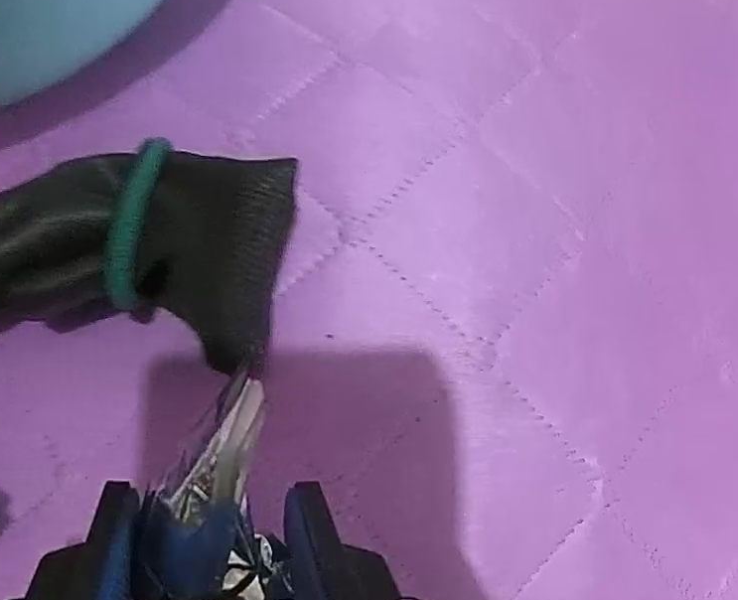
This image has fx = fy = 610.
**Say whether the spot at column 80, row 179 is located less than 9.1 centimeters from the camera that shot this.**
No

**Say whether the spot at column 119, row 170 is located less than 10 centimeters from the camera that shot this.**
No

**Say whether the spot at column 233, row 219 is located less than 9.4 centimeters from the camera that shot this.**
No

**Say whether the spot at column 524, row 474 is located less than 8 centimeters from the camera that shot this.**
No

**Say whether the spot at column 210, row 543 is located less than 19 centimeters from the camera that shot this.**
Yes

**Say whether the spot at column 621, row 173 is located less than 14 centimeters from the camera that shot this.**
No

